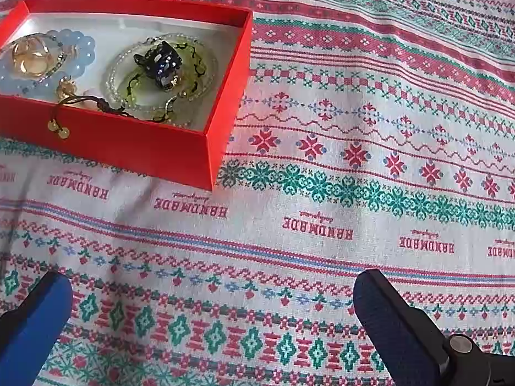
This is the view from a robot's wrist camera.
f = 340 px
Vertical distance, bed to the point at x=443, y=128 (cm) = 0.0
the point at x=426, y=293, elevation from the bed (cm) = 0.0
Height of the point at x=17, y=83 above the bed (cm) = 3.9
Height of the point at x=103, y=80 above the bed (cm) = 3.0
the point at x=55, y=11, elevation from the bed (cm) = 3.8
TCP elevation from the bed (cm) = 4.6
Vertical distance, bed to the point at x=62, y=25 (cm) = 3.6
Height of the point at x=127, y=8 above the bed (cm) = 4.3
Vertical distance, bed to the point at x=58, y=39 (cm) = 4.0
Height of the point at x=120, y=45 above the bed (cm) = 3.2
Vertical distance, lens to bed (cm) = 17.8
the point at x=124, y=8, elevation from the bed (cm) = 4.2
